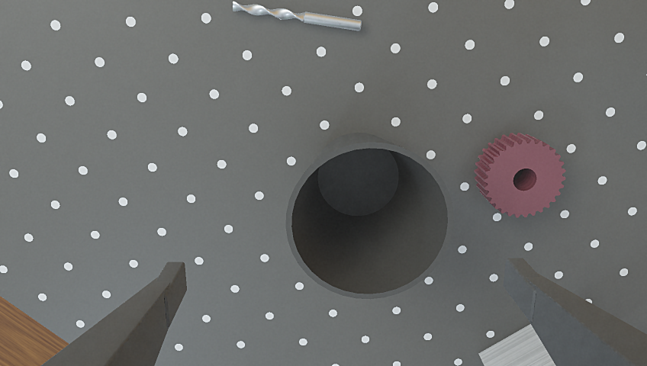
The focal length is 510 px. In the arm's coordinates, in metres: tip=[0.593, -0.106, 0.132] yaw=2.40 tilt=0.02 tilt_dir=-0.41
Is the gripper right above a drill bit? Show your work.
Drill bit: at (301, 17)
Spot straight below the gripper: (333, 150)
Gap right in the image ≈ -0.019 m
Gap up in the image ≈ 0.074 m
Image right, in the arm's axes = (cos(yaw), sin(yaw)) = (cos(2.40), sin(2.40)) = (-0.737, 0.675)
Image up, in the arm's axes = (-sin(yaw), cos(yaw)) = (-0.675, -0.737)
Move = gap right · image right + gap up · image up = -0.019 · (-0.737, 0.675) + 0.074 · (-0.675, -0.737) = (-0.036, -0.067) m
Target = tip + move = (0.593, -0.106) + (-0.036, -0.067) = (0.557, -0.173) m
Distance to move = √((-0.036)² + (-0.067)²) = 0.076 m
Lined up (within 0.02 m)? 0.076 ≥ 0.02, so no
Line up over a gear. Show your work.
Gear: at (529, 184)
Spot straight below the gripper: (333, 150)
Gap right in the image ≈ 0.125 m
Gap up in the image ≈ -0.027 m
Image right, in the arm's axes = (cos(yaw), sin(yaw)) = (cos(2.40), sin(2.40)) = (-0.737, 0.675)
Image up, in the arm's axes = (-sin(yaw), cos(yaw)) = (-0.675, -0.737)
Move = gap right · image right + gap up · image up = 0.125 · (-0.737, 0.675) + (-0.027) · (-0.675, -0.737) = (-0.074, 0.104) m
Target = tip + move = (0.593, -0.106) + (-0.074, 0.104) = (0.519, -0.002) m
Distance to move = √((-0.074)² + 0.104²) = 0.128 m
Lined up already (within 0.02 m)? 0.128 ≥ 0.02, so no
